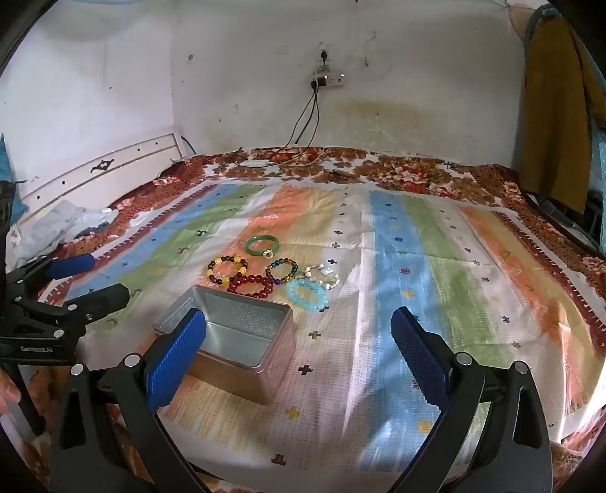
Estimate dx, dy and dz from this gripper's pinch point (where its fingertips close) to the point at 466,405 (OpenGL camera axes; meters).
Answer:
(0.047, -0.009, 0.086)

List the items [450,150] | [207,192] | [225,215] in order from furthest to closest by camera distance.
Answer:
[450,150]
[207,192]
[225,215]

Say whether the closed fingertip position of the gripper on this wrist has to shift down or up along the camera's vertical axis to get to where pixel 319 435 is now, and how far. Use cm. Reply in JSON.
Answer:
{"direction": "down", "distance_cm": 14.6}

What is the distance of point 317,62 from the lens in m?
0.895

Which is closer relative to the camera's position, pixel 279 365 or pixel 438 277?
pixel 279 365

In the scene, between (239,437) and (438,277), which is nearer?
(239,437)

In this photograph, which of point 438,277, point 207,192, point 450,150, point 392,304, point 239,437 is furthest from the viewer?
point 450,150

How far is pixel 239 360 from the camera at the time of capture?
0.849 ft

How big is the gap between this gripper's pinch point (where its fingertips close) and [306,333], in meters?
0.188

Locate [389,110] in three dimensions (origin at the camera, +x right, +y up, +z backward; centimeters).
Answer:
(43.7, 68.4, -95.5)

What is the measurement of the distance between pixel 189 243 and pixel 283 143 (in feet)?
2.911

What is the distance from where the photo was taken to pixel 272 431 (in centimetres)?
17.8

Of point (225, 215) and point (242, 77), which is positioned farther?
point (242, 77)

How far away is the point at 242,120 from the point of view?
1152 mm

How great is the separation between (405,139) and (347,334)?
1.088 metres

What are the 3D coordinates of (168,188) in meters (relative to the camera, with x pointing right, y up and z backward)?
(-0.612, 0.274, -0.917)

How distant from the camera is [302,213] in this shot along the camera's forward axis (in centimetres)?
64.5

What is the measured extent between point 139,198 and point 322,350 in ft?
3.187

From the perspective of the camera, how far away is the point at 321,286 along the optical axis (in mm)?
386

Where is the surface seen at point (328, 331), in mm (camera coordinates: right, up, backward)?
(36, -112, -300)

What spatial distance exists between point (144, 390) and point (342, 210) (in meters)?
0.644

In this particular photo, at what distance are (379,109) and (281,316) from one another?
44.15 inches

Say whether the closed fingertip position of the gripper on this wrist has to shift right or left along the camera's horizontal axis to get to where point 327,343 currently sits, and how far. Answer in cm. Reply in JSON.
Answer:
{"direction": "right", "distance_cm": 3.1}

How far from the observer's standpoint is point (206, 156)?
1.210 meters

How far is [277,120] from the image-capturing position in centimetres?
111.5

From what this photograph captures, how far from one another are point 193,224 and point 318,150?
783 mm

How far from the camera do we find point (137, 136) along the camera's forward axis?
949 millimetres
